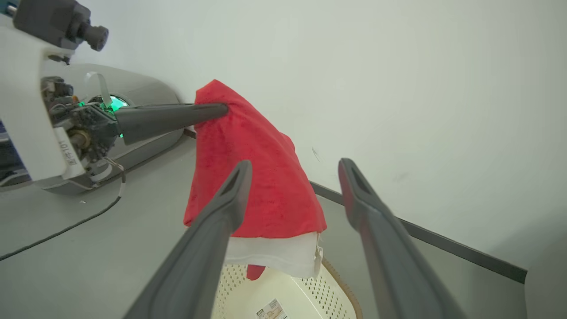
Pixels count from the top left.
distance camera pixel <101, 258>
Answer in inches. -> Approx. 25.0 inches
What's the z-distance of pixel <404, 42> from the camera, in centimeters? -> Approx. 38.9 centimeters
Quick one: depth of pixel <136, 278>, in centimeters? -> Approx. 58.6 centimeters
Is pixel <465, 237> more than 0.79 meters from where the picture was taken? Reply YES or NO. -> NO
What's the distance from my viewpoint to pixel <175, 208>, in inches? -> Approx. 32.9 inches
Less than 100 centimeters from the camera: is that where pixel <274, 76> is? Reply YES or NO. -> YES
